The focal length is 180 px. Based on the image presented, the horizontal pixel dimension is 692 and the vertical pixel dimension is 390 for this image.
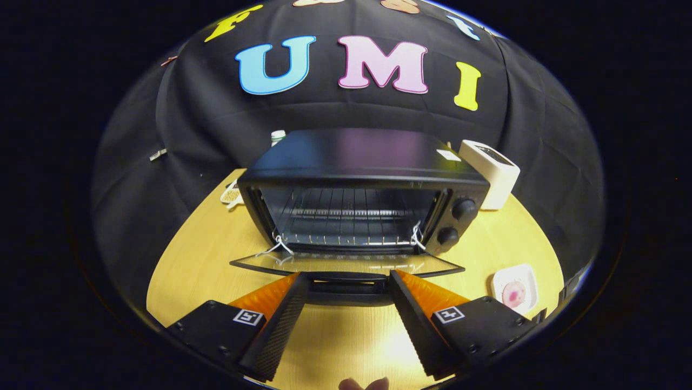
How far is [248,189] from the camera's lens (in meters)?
0.199

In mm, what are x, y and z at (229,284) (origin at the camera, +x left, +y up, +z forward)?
(228, -177, 239)

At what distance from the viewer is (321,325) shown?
0.660ft

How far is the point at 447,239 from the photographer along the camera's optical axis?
0.251 metres

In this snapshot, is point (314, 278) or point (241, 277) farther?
point (241, 277)

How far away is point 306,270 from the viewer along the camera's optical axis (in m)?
0.284

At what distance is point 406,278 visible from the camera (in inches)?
4.94

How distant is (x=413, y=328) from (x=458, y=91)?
3.068 ft

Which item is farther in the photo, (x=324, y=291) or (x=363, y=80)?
(x=363, y=80)

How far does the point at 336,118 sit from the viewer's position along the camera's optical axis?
643 millimetres

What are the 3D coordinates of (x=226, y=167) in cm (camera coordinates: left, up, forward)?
(61.4, 19.5, 70.2)

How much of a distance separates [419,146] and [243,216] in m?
0.431

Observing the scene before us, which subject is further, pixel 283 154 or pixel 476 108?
pixel 476 108

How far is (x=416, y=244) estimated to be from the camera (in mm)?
278

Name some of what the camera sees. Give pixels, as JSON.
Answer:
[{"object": "toaster oven", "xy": [361, 189]}, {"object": "food", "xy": [514, 292]}, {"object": "small plate", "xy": [527, 274]}]

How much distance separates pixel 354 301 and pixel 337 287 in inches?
0.84

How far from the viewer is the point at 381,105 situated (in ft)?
1.993

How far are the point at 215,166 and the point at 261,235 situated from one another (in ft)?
2.085
